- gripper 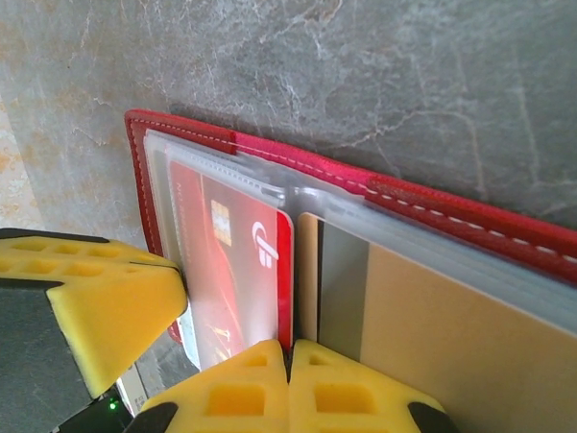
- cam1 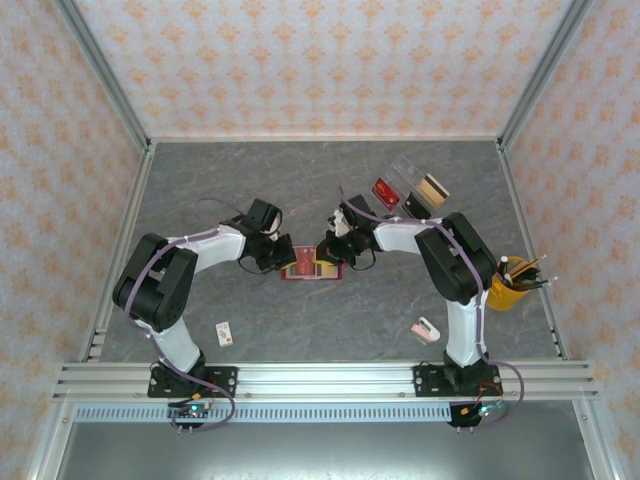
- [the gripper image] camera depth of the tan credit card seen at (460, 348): 0.058 meters
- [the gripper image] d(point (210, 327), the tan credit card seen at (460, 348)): 0.086 meters
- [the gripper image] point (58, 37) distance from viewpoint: 0.196 meters
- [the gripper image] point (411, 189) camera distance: 0.062 meters
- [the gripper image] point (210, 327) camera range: 0.125 meters
